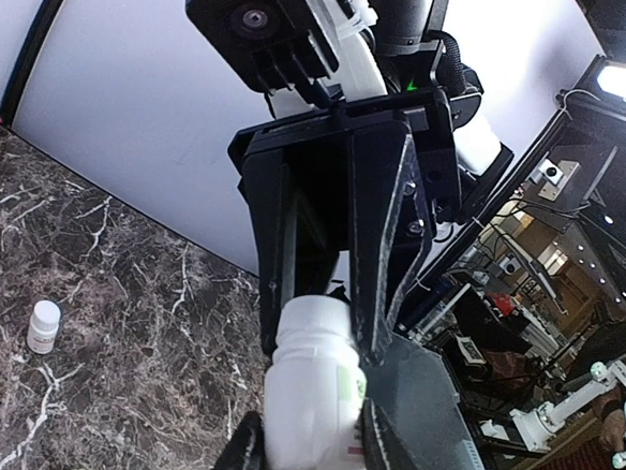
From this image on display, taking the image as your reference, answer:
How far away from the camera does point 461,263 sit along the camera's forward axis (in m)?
0.852

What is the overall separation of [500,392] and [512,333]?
0.633 metres

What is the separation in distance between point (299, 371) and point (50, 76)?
2.541ft

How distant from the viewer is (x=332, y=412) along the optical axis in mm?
81

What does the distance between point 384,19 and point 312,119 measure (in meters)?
0.077

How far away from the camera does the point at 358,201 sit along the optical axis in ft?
0.393

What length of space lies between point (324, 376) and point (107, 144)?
71.6cm

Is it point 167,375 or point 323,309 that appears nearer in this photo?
point 323,309

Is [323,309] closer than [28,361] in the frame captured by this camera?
Yes

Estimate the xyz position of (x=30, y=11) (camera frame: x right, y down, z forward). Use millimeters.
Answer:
(-514, -405, 442)

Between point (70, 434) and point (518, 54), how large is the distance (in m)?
0.960

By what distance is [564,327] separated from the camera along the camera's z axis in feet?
12.593

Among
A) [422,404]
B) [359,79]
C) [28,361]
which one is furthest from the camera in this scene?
[422,404]

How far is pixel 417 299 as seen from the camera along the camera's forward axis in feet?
2.955

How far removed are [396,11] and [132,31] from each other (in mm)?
592

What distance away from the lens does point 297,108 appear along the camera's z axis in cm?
16.0

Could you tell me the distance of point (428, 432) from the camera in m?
0.655

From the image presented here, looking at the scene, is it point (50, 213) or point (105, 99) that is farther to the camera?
point (105, 99)

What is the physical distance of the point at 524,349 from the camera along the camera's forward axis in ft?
11.528

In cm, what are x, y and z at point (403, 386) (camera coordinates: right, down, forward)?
(19.9, 33.3, 74.7)

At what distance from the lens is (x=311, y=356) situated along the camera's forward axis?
0.093 metres

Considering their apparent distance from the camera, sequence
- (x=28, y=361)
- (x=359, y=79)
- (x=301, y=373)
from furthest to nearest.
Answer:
(x=28, y=361) > (x=359, y=79) > (x=301, y=373)

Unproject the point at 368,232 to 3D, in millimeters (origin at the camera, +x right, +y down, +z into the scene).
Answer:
(17, -1, 115)
